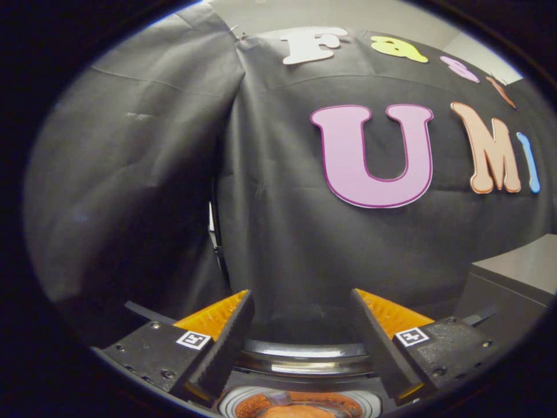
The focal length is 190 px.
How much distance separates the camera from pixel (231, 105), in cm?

Approximately 37.2 cm.

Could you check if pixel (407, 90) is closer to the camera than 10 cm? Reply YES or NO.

NO

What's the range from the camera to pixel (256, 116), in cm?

The camera is 38.8 cm from pixel (256, 116).

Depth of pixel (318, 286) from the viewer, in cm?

I'd say 34.4 cm.

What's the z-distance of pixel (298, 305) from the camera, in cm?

Around 35.4 cm.

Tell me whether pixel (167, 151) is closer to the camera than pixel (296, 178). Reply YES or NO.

YES

